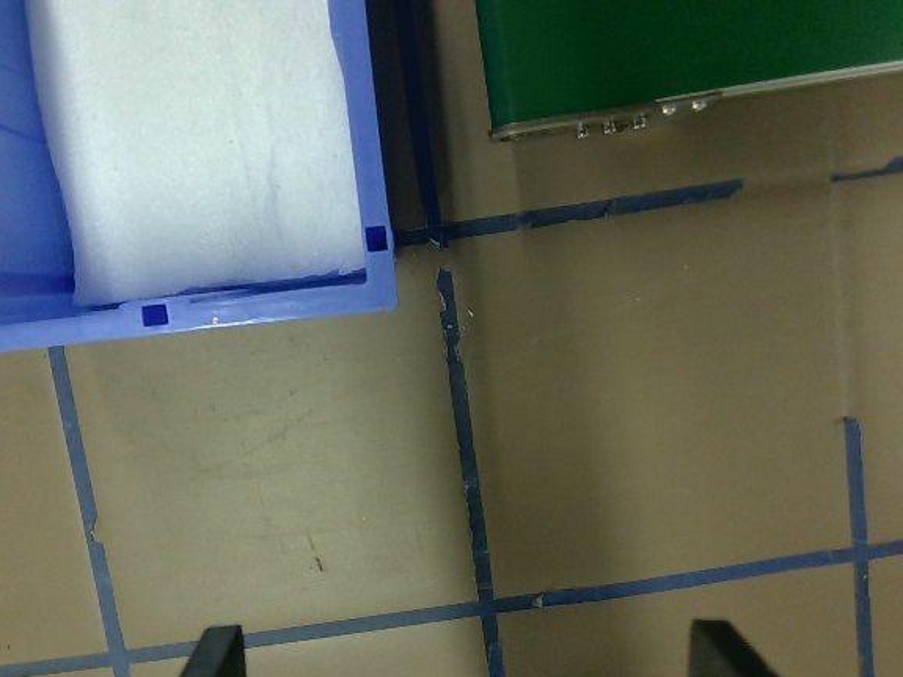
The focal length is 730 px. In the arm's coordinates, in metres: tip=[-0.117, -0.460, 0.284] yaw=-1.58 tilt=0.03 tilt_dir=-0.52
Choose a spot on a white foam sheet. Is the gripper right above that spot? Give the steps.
White foam sheet: at (197, 117)
Going straight down, the gripper lands at: (422, 430)
Offset right in the image ≈ -0.121 m
Offset up in the image ≈ 0.181 m
Image right, in the arm's axes = (cos(yaw), sin(yaw)) = (cos(-1.58), sin(-1.58)) = (-0.009, -1.000)
Image up, in the arm's axes = (-sin(yaw), cos(yaw)) = (1.000, -0.009)
Move = offset right · image right + offset up · image up = -0.121 · (-0.009, -1.000) + 0.181 · (1.000, -0.009) = (0.182, 0.119) m
New position = tip + move = (-0.117, -0.460) + (0.182, 0.119) = (0.065, -0.341) m
Length of the move = √(0.182² + 0.119²) = 0.217 m
Lined up (within 0.02 m)? 0.217 ≥ 0.02, so no
